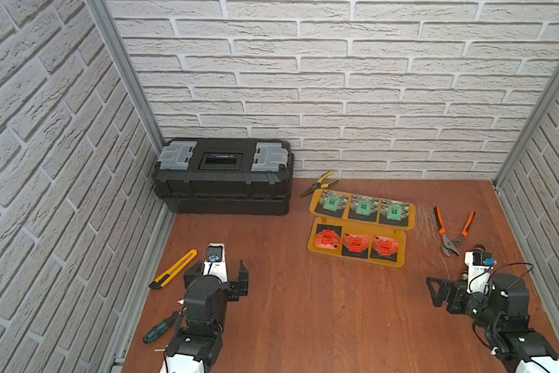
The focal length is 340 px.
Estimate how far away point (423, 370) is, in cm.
83.3
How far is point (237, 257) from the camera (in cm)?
102.5
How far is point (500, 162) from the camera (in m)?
1.207
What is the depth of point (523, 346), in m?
0.584
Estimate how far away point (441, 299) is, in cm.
74.7
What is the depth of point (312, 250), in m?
1.043
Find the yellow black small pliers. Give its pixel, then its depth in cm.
(323, 182), 122.3 cm
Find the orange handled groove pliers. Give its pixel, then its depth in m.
(448, 246), 1.044 m
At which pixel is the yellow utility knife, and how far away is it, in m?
(177, 267), 0.988 m
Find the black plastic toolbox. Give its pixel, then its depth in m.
(210, 176), 1.007 m
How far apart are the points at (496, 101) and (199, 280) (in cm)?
97.1
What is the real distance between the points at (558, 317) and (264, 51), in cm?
110.7
